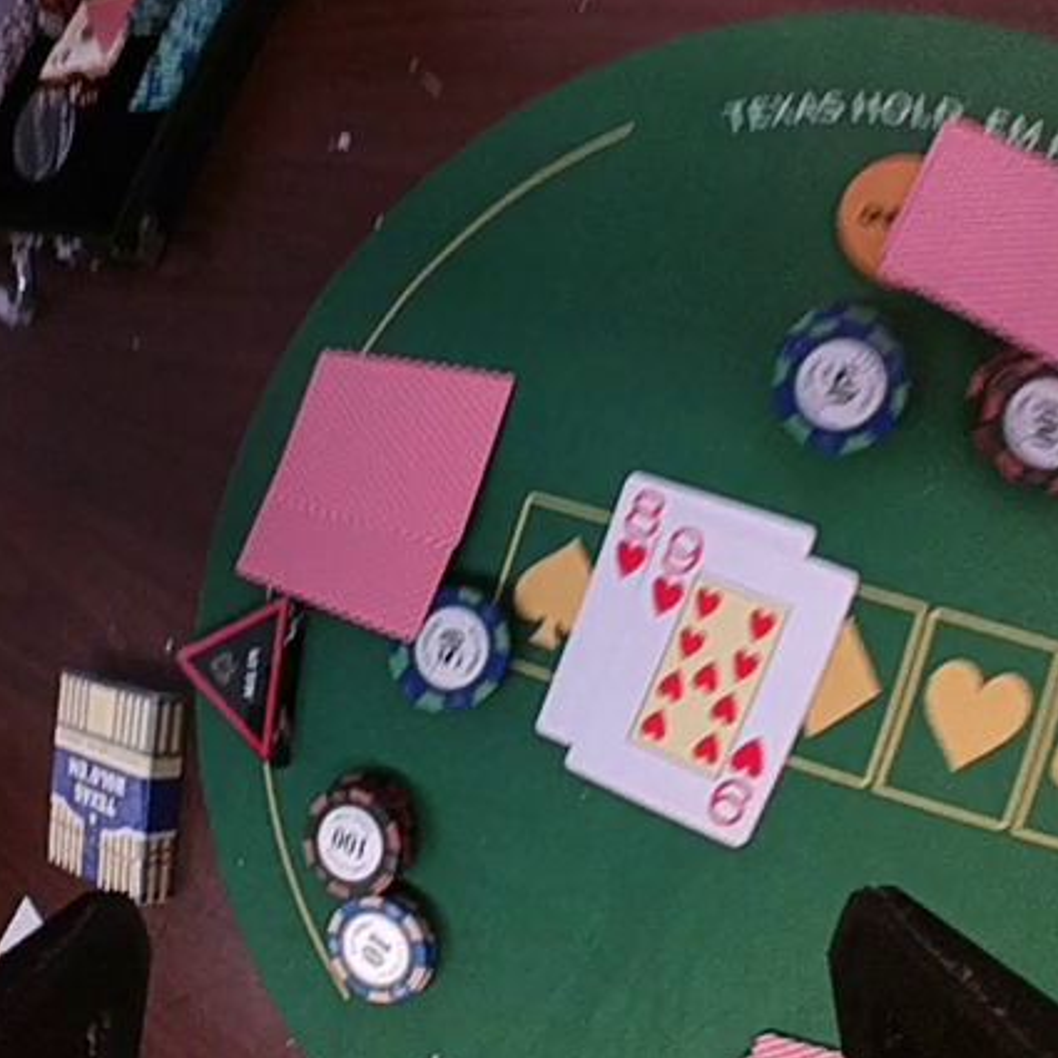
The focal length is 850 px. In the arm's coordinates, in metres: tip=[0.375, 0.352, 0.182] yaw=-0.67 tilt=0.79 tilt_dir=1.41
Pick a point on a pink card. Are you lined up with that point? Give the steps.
Pink card: pixel (1004, 237)
Where the gripper would land if lowered straight down: (733, 806)
Gap right in the picture ≈ 0.107 m
Gap up in the picture ≈ 0.164 m
Picture right, in the arm's axes = (cos(yaw), sin(yaw)) = (cos(-0.67), sin(-0.67)) = (0.784, -0.621)
Picture up, in the arm's axes = (-sin(yaw), cos(yaw)) = (0.621, 0.784)
Move = gap right × picture right + gap up × picture up = 0.107 × (0.784, -0.621) + 0.164 × (0.621, 0.784) = (0.186, 0.062) m
Goal = tip + move = (0.375, 0.352) + (0.186, 0.062) = (0.561, 0.414) m
Length of the move = √(0.186² + 0.062²) = 0.196 m
Lined up (within 0.02 m)? 0.196 ≥ 0.02, so no
